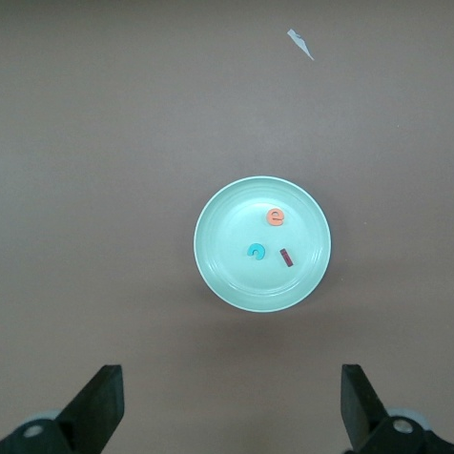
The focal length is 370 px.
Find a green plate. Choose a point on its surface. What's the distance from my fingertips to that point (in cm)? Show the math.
Where the fingertips would meet: pixel (233, 372), depth ≈ 16.4 cm
Green plate: pixel (252, 283), depth ≈ 55.6 cm
Ahead = object depth - fingertip depth = 55.6 - 16.4 = 39.2 cm
Right of the fingertips ≈ 0.4 cm
Down from the fingertips ≈ 1.4 cm
Total distance = √(ahead² + right² + down²) = √(39.2² + 0.4² + 1.4²) = 39.2 cm
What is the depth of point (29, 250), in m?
0.572
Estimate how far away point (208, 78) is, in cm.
53.7
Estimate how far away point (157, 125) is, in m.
0.546
